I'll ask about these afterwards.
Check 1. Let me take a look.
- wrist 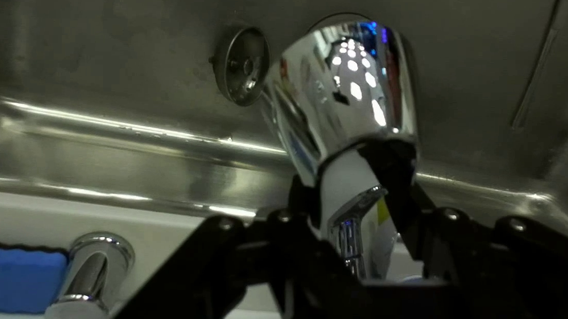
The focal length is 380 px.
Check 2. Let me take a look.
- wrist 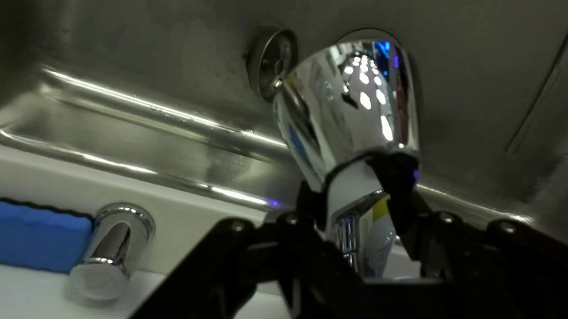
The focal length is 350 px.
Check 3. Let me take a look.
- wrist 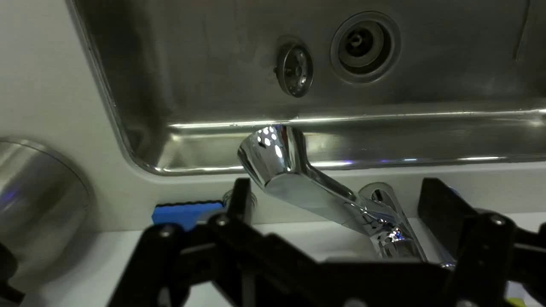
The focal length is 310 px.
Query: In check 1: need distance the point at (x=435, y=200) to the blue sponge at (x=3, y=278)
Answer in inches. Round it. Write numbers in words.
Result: eighteen inches
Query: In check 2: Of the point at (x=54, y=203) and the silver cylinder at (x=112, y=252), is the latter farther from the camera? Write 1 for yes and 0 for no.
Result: 0
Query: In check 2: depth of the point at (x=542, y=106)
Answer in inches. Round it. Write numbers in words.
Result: nineteen inches
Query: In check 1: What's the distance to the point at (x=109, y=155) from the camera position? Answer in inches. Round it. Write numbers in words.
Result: fifteen inches
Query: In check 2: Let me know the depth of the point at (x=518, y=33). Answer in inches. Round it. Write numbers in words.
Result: seventeen inches
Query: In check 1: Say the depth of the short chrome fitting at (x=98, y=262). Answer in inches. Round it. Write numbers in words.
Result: twelve inches
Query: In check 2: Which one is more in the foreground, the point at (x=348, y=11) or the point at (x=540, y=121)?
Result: the point at (x=348, y=11)
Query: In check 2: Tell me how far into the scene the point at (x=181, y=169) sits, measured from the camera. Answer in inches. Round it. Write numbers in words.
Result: fourteen inches
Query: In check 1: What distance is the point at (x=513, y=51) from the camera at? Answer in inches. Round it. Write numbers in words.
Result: eighteen inches
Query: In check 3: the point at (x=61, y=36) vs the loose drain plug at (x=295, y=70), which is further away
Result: the loose drain plug at (x=295, y=70)
